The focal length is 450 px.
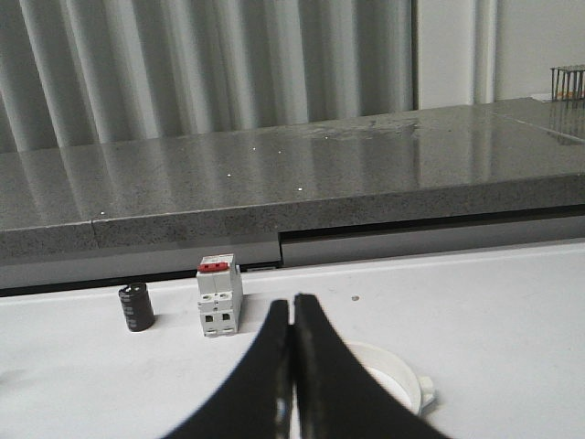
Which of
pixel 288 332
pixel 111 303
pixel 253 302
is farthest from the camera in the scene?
pixel 111 303

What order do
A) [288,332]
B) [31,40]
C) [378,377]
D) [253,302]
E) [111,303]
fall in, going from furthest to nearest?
[31,40] > [111,303] > [253,302] > [378,377] > [288,332]

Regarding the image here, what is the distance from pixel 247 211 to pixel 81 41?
0.710m

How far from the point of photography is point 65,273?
611 millimetres

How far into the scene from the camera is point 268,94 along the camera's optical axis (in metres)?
1.070

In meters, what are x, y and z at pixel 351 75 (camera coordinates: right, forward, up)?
(0.141, 1.028, 0.303)

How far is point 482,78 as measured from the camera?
108.5cm

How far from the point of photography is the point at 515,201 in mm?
565

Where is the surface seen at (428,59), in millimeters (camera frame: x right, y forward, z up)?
(326, 1065, 349)

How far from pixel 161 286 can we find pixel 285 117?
60.9cm

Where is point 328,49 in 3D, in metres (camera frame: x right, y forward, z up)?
(0.089, 1.037, 0.364)

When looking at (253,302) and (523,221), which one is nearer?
(253,302)

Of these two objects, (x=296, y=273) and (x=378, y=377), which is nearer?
(x=378, y=377)

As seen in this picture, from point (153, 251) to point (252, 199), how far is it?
151 millimetres

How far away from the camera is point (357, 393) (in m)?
0.072

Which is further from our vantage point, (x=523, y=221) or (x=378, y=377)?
(x=523, y=221)

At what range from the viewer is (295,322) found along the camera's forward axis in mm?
99

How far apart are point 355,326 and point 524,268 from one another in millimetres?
228

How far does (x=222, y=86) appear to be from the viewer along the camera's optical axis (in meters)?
1.073

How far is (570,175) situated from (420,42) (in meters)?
0.604

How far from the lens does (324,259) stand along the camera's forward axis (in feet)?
2.012

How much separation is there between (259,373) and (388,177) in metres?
0.559

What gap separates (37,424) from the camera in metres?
0.383
